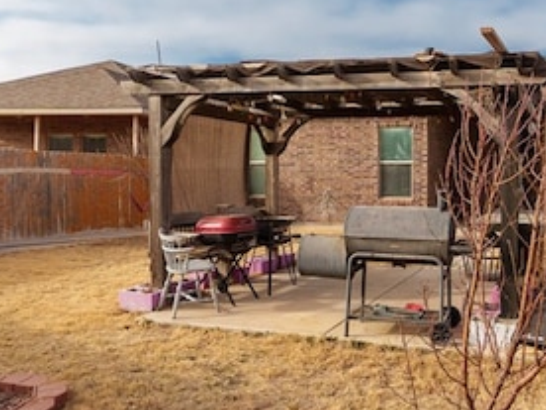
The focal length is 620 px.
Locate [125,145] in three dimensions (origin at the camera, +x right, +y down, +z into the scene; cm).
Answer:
(-455, -193, 2017)

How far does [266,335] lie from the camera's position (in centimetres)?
624

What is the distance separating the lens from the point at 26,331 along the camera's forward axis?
6.65 meters

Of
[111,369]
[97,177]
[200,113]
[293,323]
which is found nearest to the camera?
[111,369]

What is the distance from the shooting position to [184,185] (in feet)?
29.8

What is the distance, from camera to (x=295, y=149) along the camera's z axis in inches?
692

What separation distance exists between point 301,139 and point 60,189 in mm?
6321

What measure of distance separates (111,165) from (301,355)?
12995 mm

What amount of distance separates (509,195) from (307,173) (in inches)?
469

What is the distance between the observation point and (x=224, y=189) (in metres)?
10.5

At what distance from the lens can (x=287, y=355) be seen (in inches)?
220

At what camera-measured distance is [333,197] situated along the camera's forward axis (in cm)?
1723

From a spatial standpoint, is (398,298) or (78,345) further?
(398,298)

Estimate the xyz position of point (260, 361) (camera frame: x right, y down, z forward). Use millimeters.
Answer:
(-85, 1316, 5486)

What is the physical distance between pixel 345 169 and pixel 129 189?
604 cm

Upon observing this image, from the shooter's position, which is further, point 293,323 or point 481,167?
point 293,323

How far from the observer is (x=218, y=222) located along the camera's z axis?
7.43 metres

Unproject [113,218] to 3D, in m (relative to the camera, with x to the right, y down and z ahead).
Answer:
(-4.22, 0.31, 17.52)

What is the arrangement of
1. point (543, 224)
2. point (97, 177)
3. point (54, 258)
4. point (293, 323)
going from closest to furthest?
point (543, 224), point (293, 323), point (54, 258), point (97, 177)

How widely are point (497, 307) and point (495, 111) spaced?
206cm

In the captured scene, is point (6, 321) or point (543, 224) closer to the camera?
point (543, 224)

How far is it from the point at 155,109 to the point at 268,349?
3.36 metres

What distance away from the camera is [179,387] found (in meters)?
4.90
